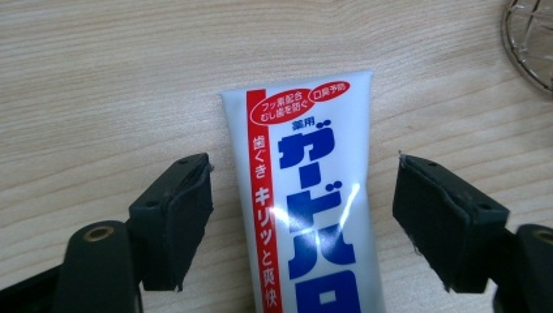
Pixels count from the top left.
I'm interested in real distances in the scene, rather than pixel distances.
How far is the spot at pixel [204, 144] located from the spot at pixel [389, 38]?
The distance from the spot at pixel [204, 144] to the spot at pixel [389, 38] is 9.9 centimeters.
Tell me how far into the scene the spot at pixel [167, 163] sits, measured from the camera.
In camera coordinates, the spot at pixel [167, 163] has a depth of 12.0 centimeters.
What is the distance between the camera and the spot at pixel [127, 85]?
Looking through the camera, the spot at pixel [127, 85] is about 12.7 centimeters away.
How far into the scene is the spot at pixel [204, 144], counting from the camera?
The camera sees the spot at pixel [204, 144] at a depth of 12.2 centimeters.
